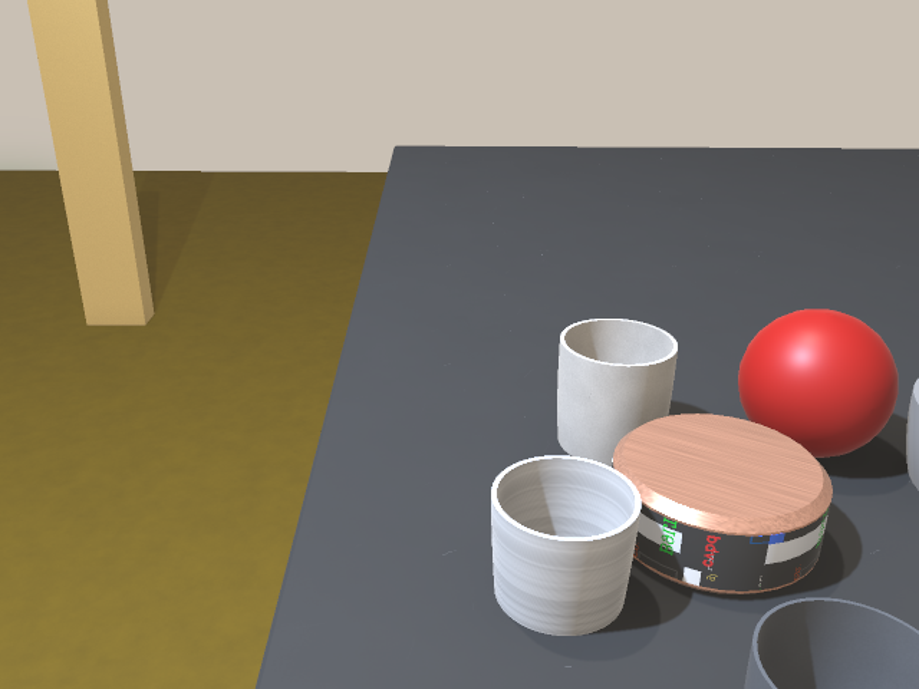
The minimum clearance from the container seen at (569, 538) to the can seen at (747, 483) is 0.7cm.
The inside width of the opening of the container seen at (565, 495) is 5.0cm.
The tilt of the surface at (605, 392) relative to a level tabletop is 89°.
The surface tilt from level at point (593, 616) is 86°.
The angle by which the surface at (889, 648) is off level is 89°.
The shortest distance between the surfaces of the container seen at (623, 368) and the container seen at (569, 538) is 6.2cm.
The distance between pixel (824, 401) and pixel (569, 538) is 15.7cm.
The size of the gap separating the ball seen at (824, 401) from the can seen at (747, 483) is 1.6cm.
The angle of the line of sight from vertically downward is 65°.
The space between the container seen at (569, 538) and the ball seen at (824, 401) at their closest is 10.6cm.
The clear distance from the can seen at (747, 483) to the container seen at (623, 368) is 1.1cm.
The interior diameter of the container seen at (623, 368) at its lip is 5.1cm.
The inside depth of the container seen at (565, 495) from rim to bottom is 4.0cm.
